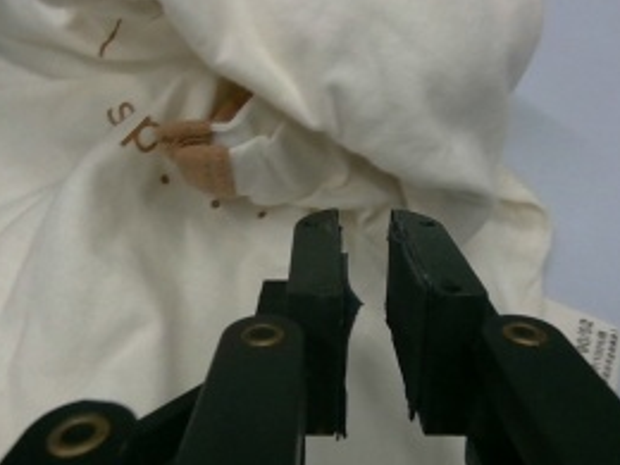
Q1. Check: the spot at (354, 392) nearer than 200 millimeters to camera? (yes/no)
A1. yes

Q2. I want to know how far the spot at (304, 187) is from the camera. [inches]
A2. approx. 4.8 inches

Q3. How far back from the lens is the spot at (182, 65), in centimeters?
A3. approx. 14.1 centimeters

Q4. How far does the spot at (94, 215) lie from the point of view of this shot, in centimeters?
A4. approx. 11.4 centimeters

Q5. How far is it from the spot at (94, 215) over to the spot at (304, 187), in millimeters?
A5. approx. 47 millimeters

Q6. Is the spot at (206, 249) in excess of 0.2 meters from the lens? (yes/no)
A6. no

